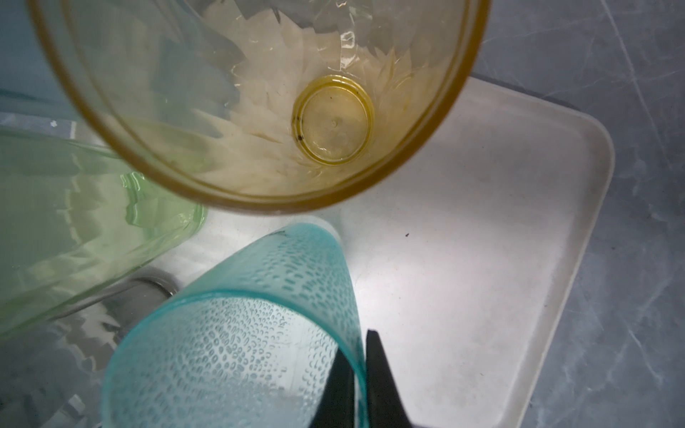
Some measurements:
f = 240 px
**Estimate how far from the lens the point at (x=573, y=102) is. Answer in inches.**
7.2 in.

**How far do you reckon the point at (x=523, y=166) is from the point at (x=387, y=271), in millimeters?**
128 mm.

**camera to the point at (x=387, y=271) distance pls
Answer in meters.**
0.192 m.

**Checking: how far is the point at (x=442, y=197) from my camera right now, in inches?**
7.3 in.

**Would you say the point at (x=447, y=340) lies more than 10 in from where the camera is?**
No.

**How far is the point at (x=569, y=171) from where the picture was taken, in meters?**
0.184 m.

